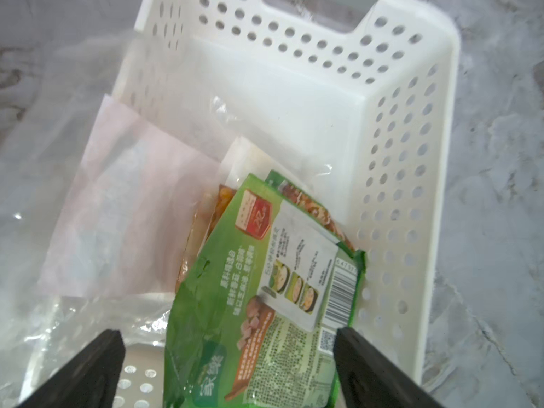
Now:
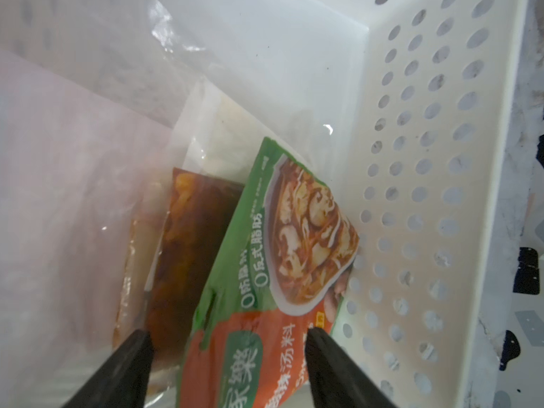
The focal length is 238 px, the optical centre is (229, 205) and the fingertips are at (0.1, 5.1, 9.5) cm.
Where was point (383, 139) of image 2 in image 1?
[373, 176]
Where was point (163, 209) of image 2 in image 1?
[211, 209]
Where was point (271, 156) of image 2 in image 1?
[274, 180]
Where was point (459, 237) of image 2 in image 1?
[417, 244]
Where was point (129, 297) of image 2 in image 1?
[187, 259]
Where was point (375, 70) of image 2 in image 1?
[369, 127]
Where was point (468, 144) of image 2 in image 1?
[423, 179]
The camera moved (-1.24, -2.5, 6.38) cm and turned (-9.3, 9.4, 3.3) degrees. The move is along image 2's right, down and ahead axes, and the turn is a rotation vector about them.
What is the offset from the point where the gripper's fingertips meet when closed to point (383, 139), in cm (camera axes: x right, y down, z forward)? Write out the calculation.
Same point in image 1: (373, 176)
Lens distortion: small
Without the rotation = (373, 176) rotated by (9.3, -9.4, -3.3) degrees = (325, 133)
Shift in x = 325 − 383 = -58 px
Pixels from centre = 325 − 229 = 96 px
Depth = (focal length × move right − pixels from centre × move ahead) ÷ shift = (238 × (-1.24) − 96 × 6.38) ÷ (-58) = (-295.12 − 612.48) ÷ (-58) = -907.6 ÷ (-58) = 15.6 cm
Right of the camera ≈ 10.1 cm
Down from the camera ≈ -4.0 cm
From the fingertips = (right, down, depth) − fingertips = (10.1, -4.0, 15.6) − (0.1, 5.1, 9.5) = (10.0, -9.1, 6.1) cm
Between the fingers? no
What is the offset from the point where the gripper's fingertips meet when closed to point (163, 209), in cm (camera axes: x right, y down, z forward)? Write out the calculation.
Same point in image 1: (211, 209)
Lens distortion: small
Without the rotation = (211, 209) rotated by (9.3, -9.4, -3.3) degrees = (170, 172)
Shift in y = 172 − 209 = -37 px
Pixels from centre = 172 − 205 = -33 px
Depth = (focal length × move down − pixels from centre × move ahead) ÷ shift = (238 × (-2.5) − (-33) × 6.38) ÷ (-37) = (-595 − (-210.54)) ÷ (-37) = -384.46 ÷ (-37) = 10.4 cm
Right of the camera = (x − centre x) × depth ÷ focal length = (163 − 229) × 10.4 ÷ 238 = -2.9 cm
Down from the camera = (y − centre y) × depth ÷ focal length = (209 − 205) × 10.4 ÷ 238 = 0.2 cm
From the fingertips = (right, down, depth) − fingertips = (-2.9, 0.2, 10.4) − (0.1, 5.1, 9.5) = (-3.0, -4.9, 0.9) cm
Between the fingers? no
